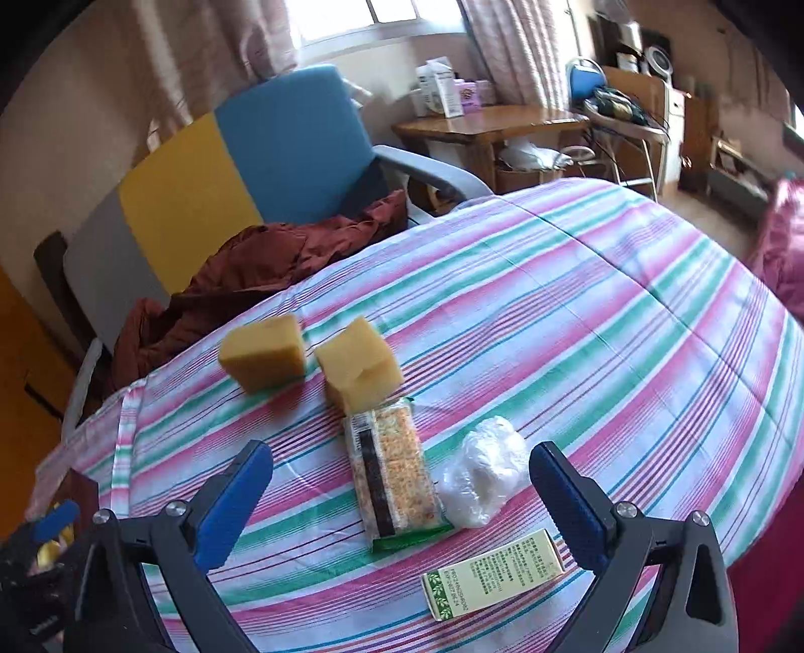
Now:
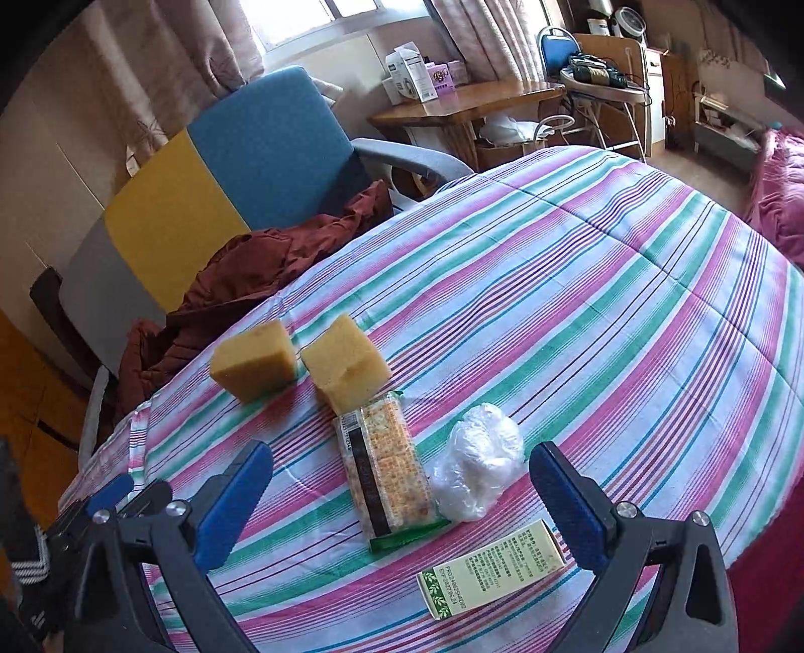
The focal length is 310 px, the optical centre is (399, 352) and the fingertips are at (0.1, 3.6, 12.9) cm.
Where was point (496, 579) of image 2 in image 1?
[498, 583]
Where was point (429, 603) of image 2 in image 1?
[431, 603]
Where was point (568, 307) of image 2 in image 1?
[577, 334]
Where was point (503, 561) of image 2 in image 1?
[506, 566]
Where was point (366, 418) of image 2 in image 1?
[377, 421]
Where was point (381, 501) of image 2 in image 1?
[387, 503]
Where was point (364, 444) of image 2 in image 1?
[373, 446]
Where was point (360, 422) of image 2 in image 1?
[370, 424]
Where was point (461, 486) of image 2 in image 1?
[470, 493]
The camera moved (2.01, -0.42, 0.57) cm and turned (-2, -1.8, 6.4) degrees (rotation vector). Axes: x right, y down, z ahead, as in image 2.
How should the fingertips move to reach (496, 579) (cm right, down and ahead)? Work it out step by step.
In image 1: (498, 583)
Lens distortion: too large to triangulate
Depth by eye ≈ 11.8 cm
Right of the camera ≈ 4.8 cm
Down from the camera ≈ 11.3 cm
Offset = (right, down, depth) - fingertips = (4.8, 11.3, 11.8) - (0.1, 3.6, 12.9) = (4.7, 7.7, -1.1) cm
Between the fingers? no
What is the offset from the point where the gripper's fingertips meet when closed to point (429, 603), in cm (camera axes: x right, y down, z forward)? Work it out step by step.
In image 1: (431, 603)
Lens distortion: too large to triangulate
Depth by eye ≈ 12.1 cm
Right of the camera ≈ 1.5 cm
Down from the camera ≈ 13.0 cm
Offset = (right, down, depth) - fingertips = (1.5, 13.0, 12.1) - (0.1, 3.6, 12.9) = (1.4, 9.4, -0.8) cm
Between the fingers? no
